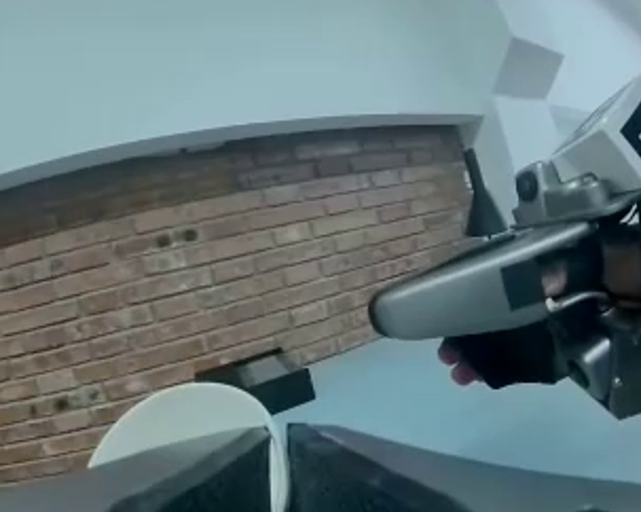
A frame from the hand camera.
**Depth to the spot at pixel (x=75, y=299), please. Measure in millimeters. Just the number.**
669

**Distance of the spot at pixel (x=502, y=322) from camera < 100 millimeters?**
Nope

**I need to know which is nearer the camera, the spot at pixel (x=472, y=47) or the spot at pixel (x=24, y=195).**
spot at pixel (x=24, y=195)

